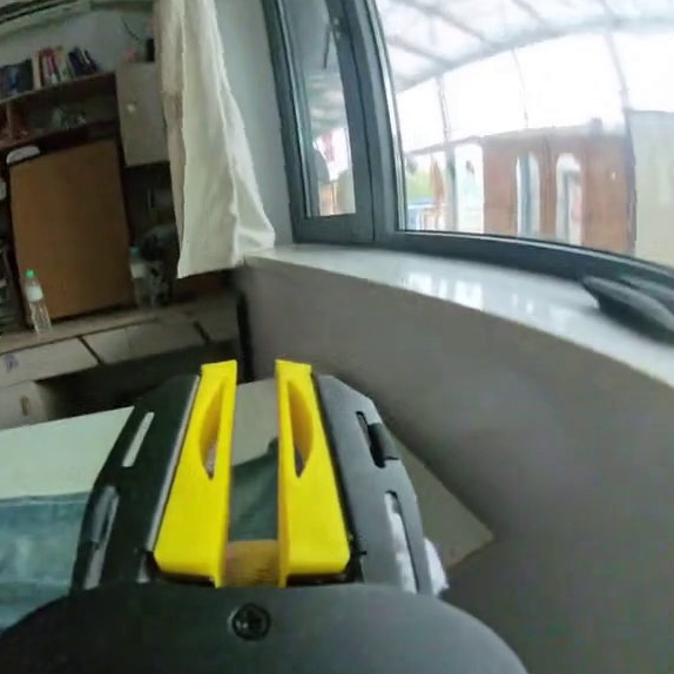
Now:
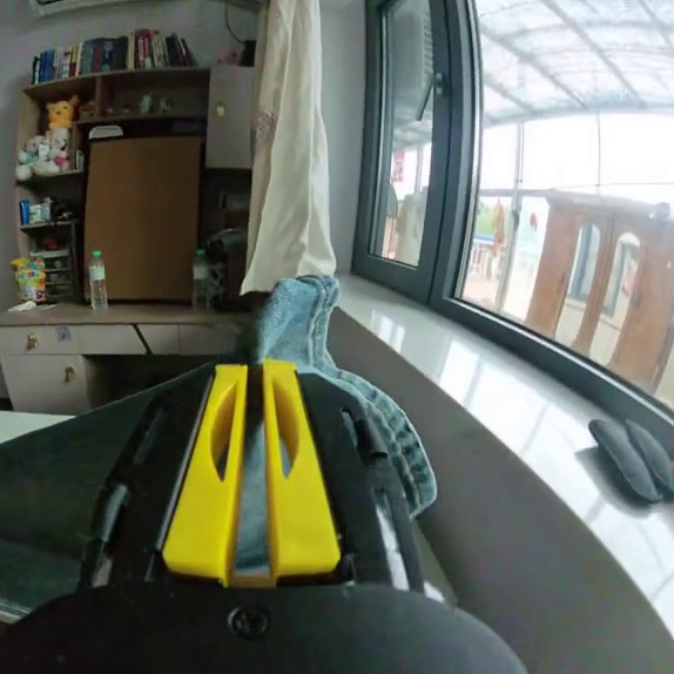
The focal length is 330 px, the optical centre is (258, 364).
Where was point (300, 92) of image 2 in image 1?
[202, 68]
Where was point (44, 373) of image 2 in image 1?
[0, 410]
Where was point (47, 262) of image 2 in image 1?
out of view
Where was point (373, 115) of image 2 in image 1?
[284, 85]
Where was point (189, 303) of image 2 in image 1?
[134, 305]
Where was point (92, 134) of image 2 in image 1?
[9, 159]
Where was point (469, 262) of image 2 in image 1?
[406, 193]
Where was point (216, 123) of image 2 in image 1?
[129, 121]
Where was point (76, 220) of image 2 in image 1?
[7, 246]
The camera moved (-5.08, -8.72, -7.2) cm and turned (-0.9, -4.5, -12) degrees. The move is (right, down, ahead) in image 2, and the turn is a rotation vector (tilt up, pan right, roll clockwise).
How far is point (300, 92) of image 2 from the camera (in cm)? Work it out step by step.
Match in image 1: (202, 68)
Lens distortion: too large to triangulate
Depth ≈ 87.9 cm
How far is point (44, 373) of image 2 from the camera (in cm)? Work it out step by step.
Match in image 1: (0, 410)
Lens distortion: too large to triangulate
Depth ≈ 132.2 cm
